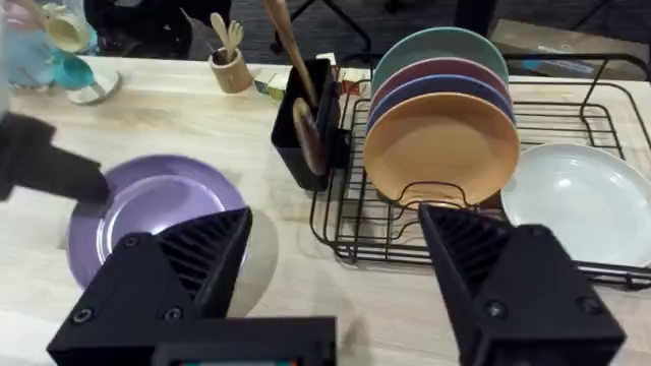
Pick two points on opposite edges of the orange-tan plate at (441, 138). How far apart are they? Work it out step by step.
Real size ≈ 17.5 cm
Opposite edges: (363, 151), (519, 148)
Size in pixels = √((519 − 363)² + (151 − 148)²) = 156 px
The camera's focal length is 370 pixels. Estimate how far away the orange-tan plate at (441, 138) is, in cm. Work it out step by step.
Distance from the camera = focal length × real size / size in pixels = 370 × 17.5 / 156 = 41.5 cm
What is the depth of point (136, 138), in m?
0.645
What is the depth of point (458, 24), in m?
1.666
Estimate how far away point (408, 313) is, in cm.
43.6
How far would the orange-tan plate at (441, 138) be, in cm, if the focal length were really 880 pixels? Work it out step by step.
Distance from the camera = focal length × real size / size in pixels = 880 × 17.5 / 156 = 98.7 cm
